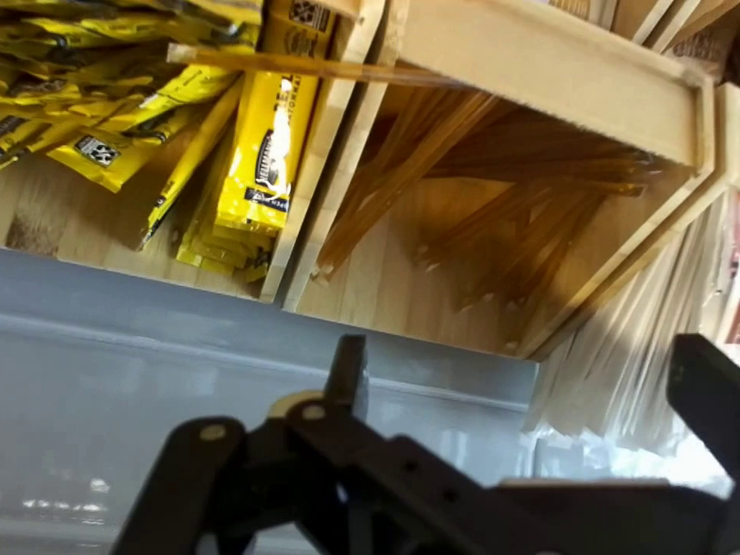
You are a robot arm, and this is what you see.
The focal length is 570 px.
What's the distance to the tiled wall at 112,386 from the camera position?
327 mm
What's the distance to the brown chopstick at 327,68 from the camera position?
206 mm
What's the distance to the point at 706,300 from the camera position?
283 mm
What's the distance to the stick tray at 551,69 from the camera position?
235 mm
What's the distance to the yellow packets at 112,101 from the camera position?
228 mm
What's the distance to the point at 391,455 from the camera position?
93 mm
